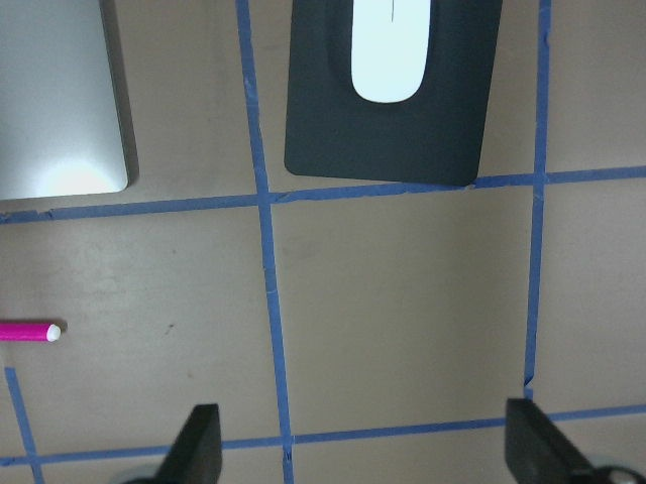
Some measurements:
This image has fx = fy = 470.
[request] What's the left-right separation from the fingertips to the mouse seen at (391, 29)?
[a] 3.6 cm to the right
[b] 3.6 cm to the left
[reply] a
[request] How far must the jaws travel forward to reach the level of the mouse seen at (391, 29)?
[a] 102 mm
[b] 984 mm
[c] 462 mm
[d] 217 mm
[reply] d
